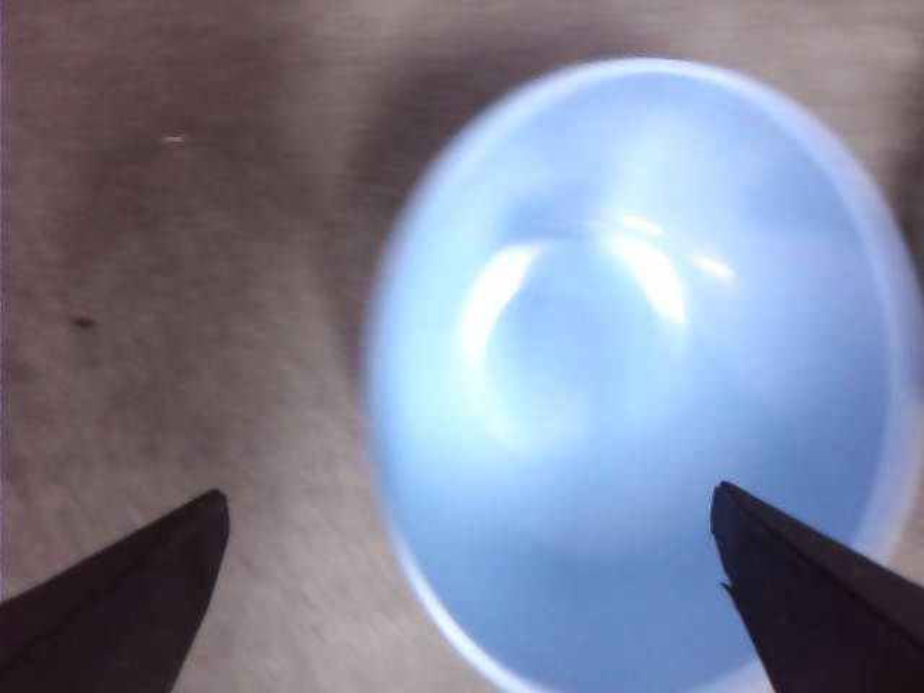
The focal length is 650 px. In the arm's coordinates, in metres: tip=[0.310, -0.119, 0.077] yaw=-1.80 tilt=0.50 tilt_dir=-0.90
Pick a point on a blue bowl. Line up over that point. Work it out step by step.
Blue bowl: pixel (635, 376)
Spot straight below the gripper: (421, 470)
Error right in the image ≈ 0.069 m
Error up in the image ≈ 0.023 m
Image right, in the arm's axes = (cos(yaw), sin(yaw)) = (cos(-1.80), sin(-1.80)) = (-0.227, -0.974)
Image up, in the arm's axes = (-sin(yaw), cos(yaw)) = (0.974, -0.227)
Move = error right × image right + error up × image up = 0.069 × (-0.227, -0.974) + 0.023 × (0.974, -0.227) = (0.007, -0.072) m
Target = tip + move = (0.310, -0.119) + (0.007, -0.072) = (0.317, -0.191) m
Length of the move = √(0.007² + (-0.072)²) = 0.072 m
Lined up to begin with (within 0.02 m)? 0.072 ≥ 0.02, so no
